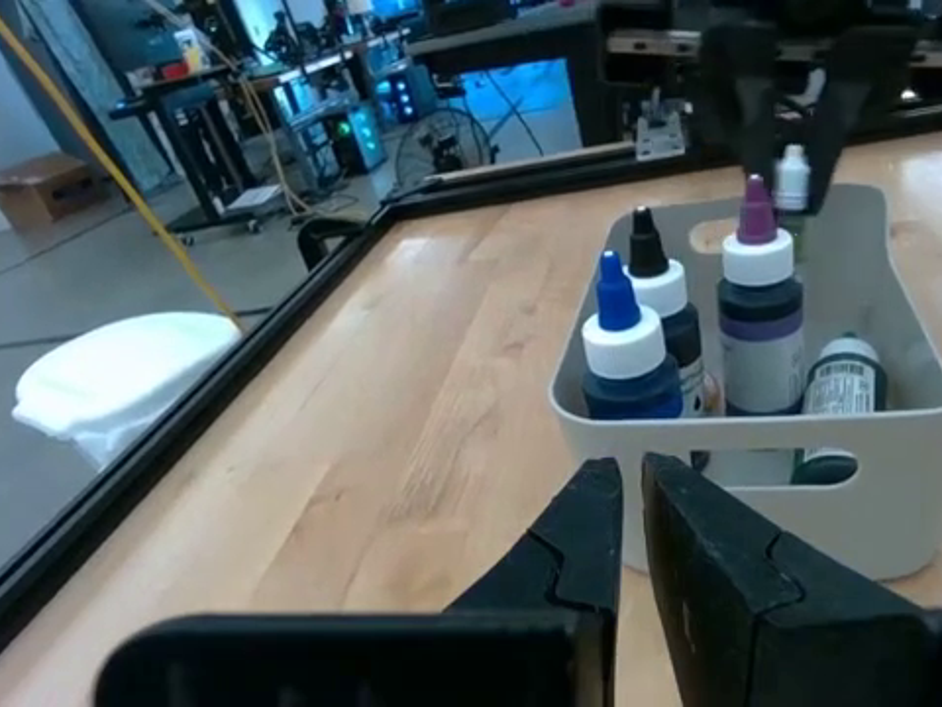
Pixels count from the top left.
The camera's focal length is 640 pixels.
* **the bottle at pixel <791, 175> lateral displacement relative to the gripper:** 8 cm to the right
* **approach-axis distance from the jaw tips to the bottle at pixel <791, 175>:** 17 cm
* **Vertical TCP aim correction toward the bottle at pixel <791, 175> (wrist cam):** up
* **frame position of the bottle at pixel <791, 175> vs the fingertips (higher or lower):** higher
